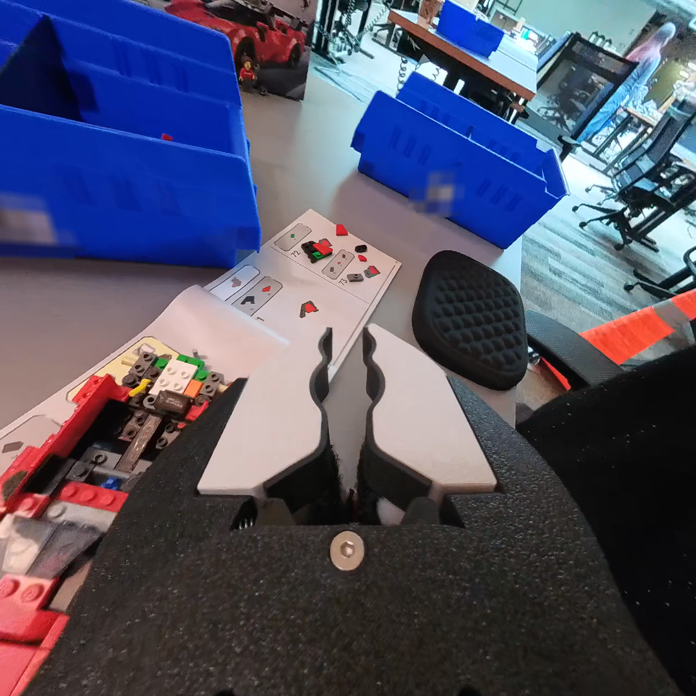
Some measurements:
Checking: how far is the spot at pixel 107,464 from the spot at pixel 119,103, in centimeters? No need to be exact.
Roughly 34 cm.
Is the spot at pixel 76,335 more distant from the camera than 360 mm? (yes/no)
No
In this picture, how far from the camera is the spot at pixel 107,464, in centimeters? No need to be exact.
Maybe 15 cm.
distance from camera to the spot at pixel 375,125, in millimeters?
393 mm or so.
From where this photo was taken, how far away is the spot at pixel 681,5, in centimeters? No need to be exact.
398 cm, roughly.
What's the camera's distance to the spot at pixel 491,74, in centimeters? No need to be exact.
The depth is 130 cm.
